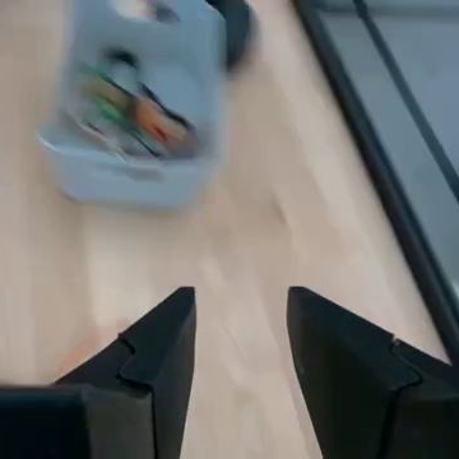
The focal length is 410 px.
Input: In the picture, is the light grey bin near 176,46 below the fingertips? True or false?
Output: false
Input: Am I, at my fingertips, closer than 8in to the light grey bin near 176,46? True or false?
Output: false
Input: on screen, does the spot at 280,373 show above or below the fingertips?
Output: below
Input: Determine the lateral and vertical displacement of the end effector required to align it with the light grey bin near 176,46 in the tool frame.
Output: left: 1.4in, up: 3.4in
